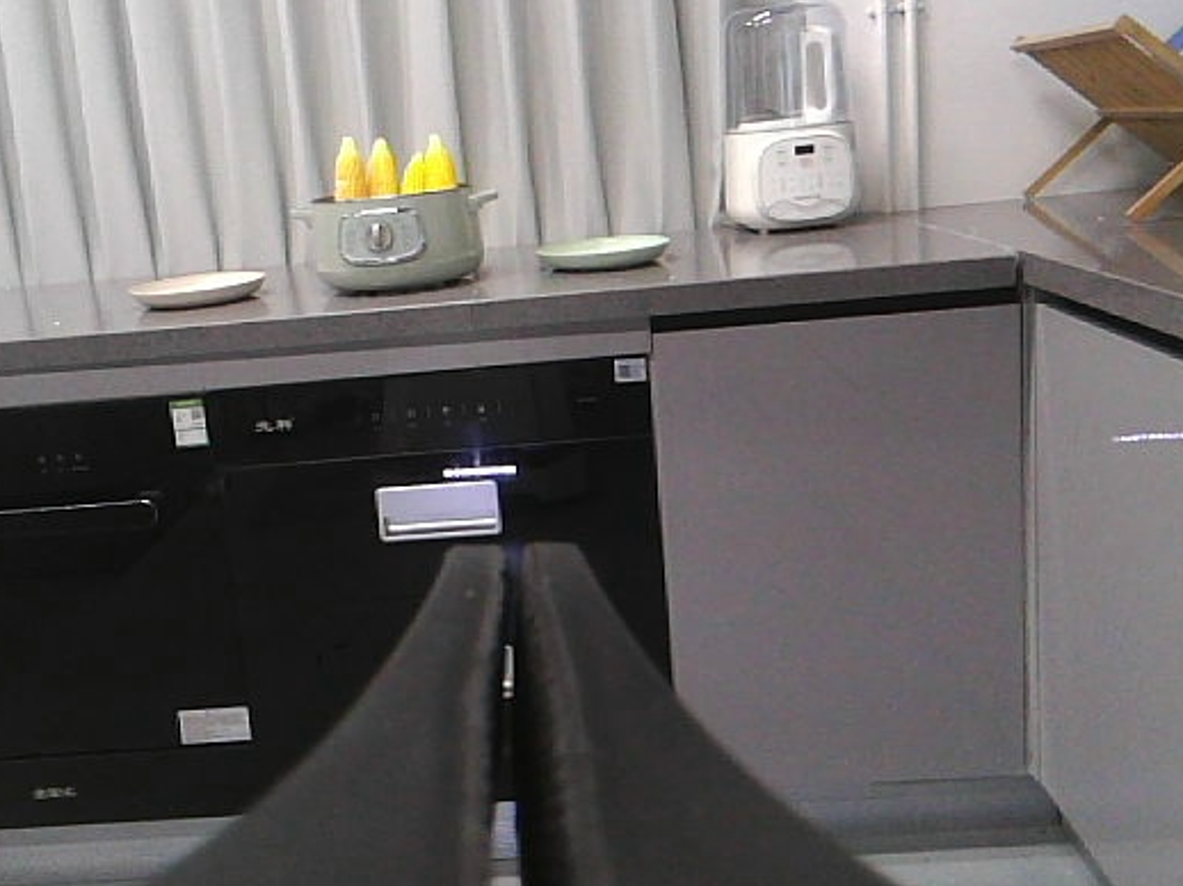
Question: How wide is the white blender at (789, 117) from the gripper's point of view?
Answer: Around 0.7 feet

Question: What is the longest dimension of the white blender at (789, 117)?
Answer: Around 1.2 feet

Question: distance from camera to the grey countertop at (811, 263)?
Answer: Around 4.8 feet

